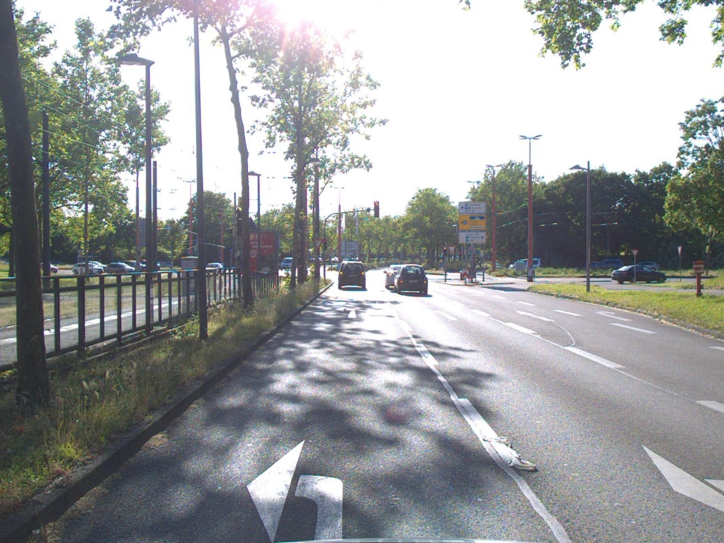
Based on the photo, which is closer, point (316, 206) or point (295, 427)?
point (295, 427)

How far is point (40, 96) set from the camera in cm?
3899

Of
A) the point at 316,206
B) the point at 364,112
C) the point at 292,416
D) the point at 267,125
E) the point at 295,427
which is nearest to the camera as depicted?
the point at 295,427

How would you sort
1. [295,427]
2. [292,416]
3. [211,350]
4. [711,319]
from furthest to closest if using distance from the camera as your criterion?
[711,319] > [211,350] > [292,416] > [295,427]

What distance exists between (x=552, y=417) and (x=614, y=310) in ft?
60.7

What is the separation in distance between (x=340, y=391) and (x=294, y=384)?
0.79 m

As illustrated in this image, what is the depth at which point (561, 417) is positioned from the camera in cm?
759

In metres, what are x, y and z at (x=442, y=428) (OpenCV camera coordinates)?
(0.76, 1.42, 6.92)

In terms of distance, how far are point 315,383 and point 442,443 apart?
3282 mm

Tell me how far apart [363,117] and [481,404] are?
24.6 m

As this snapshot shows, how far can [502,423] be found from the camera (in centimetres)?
723

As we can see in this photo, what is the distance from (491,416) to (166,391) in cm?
334

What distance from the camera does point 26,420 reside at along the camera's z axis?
228 inches

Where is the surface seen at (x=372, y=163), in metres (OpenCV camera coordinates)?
(0.71, -6.86, 48.59)

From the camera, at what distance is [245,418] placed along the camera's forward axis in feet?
23.9

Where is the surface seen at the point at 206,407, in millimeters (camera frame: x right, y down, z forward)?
(-1645, 1368, 7753)

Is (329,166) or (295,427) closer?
(295,427)

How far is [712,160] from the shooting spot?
4215 centimetres

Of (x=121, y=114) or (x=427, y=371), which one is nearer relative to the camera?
(x=427, y=371)

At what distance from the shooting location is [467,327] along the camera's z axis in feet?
61.0

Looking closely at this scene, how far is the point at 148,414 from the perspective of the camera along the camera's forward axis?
21.6 feet

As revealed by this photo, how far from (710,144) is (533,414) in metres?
42.0

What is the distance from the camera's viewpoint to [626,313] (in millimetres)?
23695
